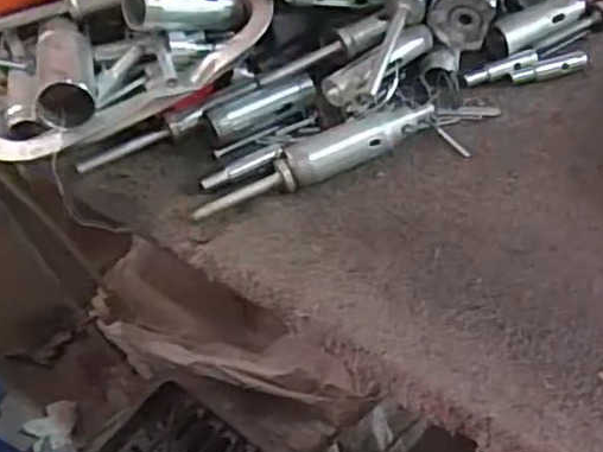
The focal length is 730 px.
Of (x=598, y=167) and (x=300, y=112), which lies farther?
(x=300, y=112)

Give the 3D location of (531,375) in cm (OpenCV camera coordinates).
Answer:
(10.8, 7.1, 33.1)

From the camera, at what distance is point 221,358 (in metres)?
0.784

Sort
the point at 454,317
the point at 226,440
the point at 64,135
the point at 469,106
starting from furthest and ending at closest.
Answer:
the point at 226,440, the point at 469,106, the point at 64,135, the point at 454,317

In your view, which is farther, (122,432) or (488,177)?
(122,432)

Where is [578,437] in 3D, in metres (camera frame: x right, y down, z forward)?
(0.122, 0.094, 0.308)

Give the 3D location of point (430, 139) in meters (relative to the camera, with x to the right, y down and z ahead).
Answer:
(0.079, -0.053, 0.442)

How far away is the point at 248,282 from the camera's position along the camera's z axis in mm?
391

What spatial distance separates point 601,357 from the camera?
331 millimetres

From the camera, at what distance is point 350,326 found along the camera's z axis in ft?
1.183

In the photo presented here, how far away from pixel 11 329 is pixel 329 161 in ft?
2.924

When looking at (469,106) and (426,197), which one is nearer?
(426,197)

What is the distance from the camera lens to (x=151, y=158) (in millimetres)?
456

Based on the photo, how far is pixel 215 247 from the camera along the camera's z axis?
40.7 centimetres

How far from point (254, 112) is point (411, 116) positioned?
0.315 feet

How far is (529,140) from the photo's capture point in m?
0.428

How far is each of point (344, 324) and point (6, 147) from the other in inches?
8.07

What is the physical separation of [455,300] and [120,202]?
208 mm

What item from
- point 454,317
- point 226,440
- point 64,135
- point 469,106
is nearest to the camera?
point 454,317

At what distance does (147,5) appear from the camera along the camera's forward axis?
40.9cm

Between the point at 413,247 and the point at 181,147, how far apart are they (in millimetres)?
168

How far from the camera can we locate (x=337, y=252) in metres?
0.395

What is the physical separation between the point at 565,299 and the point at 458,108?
151 mm
